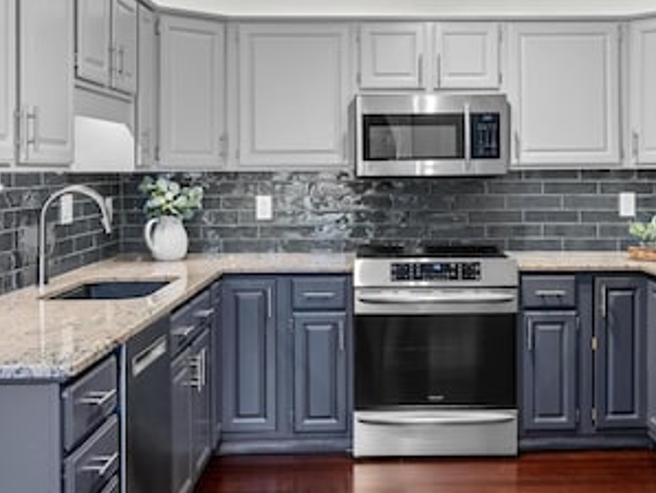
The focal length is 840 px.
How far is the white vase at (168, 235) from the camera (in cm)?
439.1
